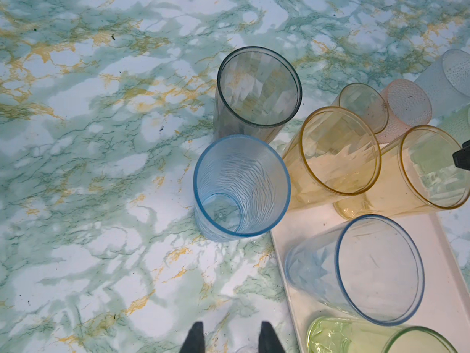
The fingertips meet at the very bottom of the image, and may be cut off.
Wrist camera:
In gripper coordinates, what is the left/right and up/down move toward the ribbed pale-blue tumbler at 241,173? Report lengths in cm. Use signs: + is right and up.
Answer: 1.5, -2.5
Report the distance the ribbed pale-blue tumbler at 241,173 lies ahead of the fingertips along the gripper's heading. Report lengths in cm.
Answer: 19.6
